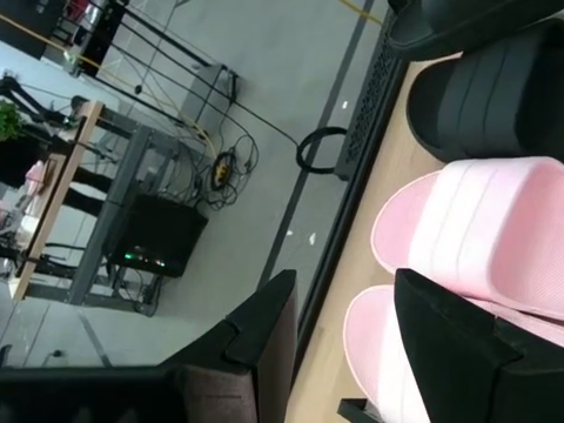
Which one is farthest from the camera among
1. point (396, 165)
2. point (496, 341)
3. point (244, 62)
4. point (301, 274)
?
point (244, 62)

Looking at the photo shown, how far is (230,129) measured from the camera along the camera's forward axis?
2772mm

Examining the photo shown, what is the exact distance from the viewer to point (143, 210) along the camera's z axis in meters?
2.399

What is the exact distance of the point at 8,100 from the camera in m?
2.228

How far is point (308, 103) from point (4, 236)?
2.226 metres

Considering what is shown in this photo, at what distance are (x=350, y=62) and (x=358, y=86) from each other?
0.640 feet

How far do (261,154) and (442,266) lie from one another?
86.85 inches

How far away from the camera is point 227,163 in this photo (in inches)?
104.37

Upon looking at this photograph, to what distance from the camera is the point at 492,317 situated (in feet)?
0.232

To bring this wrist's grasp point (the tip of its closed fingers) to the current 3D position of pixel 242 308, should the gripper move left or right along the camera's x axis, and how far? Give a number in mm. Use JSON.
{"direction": "left", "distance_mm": 25}

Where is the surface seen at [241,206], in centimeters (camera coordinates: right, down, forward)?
(-24.7, -3.2, 238.3)

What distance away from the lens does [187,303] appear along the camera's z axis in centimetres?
249.8

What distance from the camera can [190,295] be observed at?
249.3cm

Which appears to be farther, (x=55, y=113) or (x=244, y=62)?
(x=244, y=62)

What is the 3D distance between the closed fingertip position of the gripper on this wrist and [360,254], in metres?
0.432

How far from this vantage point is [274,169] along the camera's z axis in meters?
2.256

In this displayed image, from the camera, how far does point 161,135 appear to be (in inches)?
106.79

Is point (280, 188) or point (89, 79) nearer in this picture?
point (280, 188)

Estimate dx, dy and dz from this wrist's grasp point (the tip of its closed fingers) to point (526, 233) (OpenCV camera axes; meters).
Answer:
(0.126, -0.007, 0.104)

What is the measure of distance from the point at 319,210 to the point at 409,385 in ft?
5.473

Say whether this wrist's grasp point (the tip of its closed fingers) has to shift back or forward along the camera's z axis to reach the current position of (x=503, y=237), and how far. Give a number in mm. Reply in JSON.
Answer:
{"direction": "forward", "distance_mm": 98}

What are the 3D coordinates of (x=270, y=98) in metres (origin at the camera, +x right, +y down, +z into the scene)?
(-0.070, -0.743, 2.509)

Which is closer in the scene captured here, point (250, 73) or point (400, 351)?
point (400, 351)

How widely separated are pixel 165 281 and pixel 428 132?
2.715m

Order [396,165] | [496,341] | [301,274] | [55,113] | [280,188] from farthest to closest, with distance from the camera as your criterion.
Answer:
[55,113] → [280,188] → [301,274] → [396,165] → [496,341]

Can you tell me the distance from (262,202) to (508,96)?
2019mm

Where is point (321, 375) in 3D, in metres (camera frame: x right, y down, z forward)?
(0.054, 0.223, 0.510)
